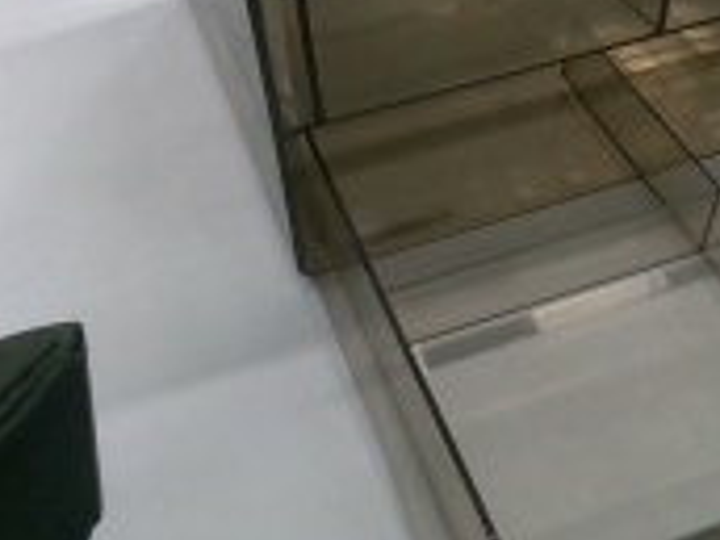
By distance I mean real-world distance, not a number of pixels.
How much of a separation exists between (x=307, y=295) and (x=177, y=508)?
5.4cm

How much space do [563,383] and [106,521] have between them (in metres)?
0.089

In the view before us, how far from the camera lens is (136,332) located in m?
0.192

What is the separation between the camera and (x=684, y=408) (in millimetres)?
168

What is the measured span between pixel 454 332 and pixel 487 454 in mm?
29

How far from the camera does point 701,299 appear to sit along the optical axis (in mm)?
185

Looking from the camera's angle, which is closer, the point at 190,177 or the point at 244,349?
the point at 244,349

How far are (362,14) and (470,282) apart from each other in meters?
0.062

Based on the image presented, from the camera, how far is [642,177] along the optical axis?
0.689 feet

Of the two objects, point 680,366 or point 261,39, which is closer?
point 261,39

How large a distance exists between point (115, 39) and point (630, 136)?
14.9 centimetres

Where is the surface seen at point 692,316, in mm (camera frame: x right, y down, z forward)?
(68, 9, 182)

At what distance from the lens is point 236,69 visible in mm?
196

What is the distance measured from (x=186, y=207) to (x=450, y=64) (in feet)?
0.253

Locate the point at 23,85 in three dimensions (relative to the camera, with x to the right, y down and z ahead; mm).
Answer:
(-93, -51, 256)

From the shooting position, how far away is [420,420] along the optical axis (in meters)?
0.149

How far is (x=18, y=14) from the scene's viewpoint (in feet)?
0.928

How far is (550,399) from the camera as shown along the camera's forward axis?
17.2cm

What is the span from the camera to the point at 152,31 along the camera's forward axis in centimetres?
27.0

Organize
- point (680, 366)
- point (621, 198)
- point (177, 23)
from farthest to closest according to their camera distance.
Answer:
point (177, 23) > point (621, 198) > point (680, 366)

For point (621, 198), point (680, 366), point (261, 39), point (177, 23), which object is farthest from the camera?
point (177, 23)

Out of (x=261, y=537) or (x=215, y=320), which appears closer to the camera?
(x=261, y=537)

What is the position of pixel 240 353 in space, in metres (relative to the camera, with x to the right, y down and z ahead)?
(-0.024, 0.017, 0.186)
